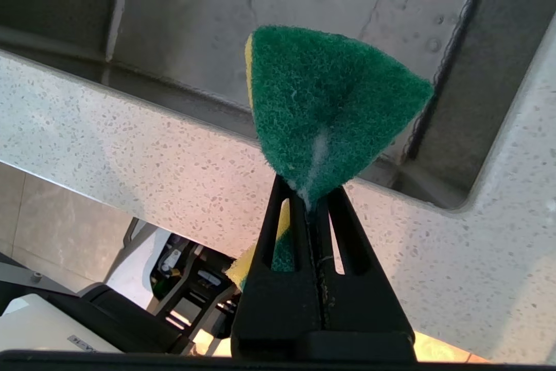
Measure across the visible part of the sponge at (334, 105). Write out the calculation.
Actual size ≈ 5.1 cm
Edge pixels: (267, 25), (378, 157)
Size in pixels = sqrt((378 - 267)^2 + (157 - 25)^2) = 172 px
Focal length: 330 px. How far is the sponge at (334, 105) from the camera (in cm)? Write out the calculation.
Depth = focal length * actual size / size in pixels = 330 * 5.1 / 172 = 9.8 cm
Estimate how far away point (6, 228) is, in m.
1.441
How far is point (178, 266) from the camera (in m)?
1.048
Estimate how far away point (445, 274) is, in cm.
26.6
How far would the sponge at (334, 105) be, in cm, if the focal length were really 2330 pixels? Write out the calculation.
Depth = focal length * actual size / size in pixels = 2330 * 5.1 / 172 = 69.1 cm
